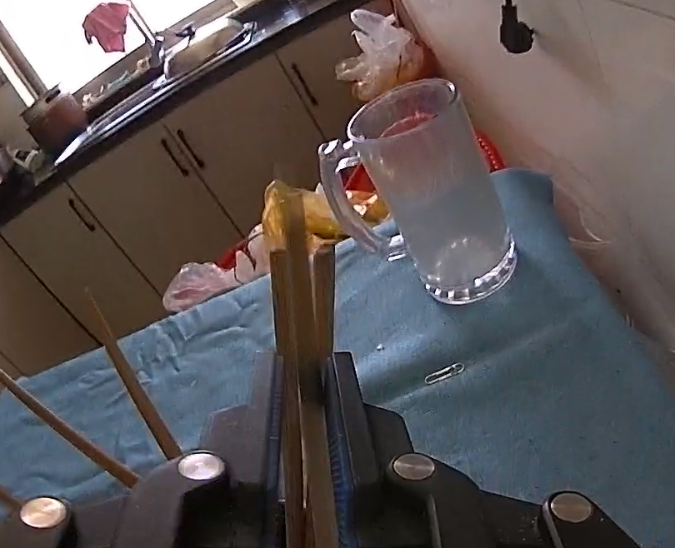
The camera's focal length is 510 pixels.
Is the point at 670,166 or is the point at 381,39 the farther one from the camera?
The point at 381,39, I'd say.
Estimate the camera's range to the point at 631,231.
The camera is 48.1cm from the point at 631,231.
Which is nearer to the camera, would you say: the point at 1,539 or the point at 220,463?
The point at 1,539 is closest.
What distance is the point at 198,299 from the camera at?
That's 88.9cm.
